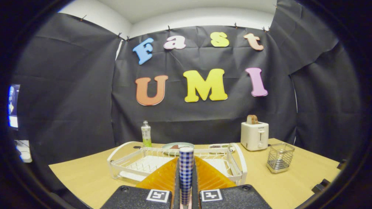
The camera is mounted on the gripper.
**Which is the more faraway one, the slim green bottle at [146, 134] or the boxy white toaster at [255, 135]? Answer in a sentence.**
Of the slim green bottle at [146, 134] and the boxy white toaster at [255, 135], the one sitting further away is the slim green bottle.

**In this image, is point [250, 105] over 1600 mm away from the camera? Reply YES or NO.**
NO

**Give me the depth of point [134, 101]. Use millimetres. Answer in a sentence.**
The estimated depth of point [134, 101] from the camera is 1043 mm.

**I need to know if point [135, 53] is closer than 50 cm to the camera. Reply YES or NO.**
NO

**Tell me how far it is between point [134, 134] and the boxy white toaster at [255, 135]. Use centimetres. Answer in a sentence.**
The distance of point [134, 134] from the boxy white toaster at [255, 135] is about 97.0 cm.

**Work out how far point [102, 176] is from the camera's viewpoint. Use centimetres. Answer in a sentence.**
Relative to the camera, point [102, 176] sits at a depth of 26.2 cm.

